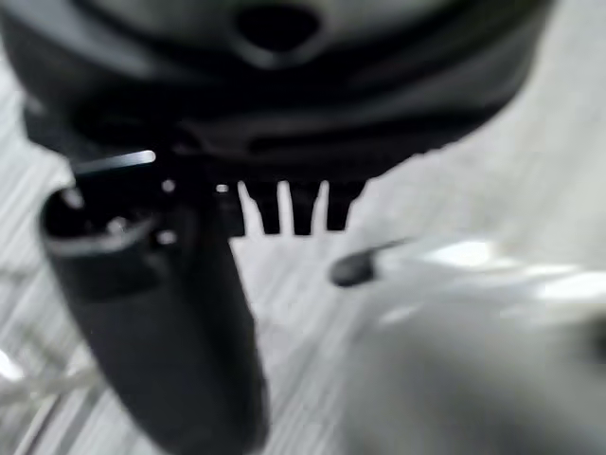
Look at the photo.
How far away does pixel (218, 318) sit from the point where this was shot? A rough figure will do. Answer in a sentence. Pixel (218, 318) lies at roughly 0.07 m from the camera.
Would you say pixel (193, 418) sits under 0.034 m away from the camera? Nope.
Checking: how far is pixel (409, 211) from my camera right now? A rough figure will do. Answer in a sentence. The z-distance from the camera to pixel (409, 211) is 0.58 m.
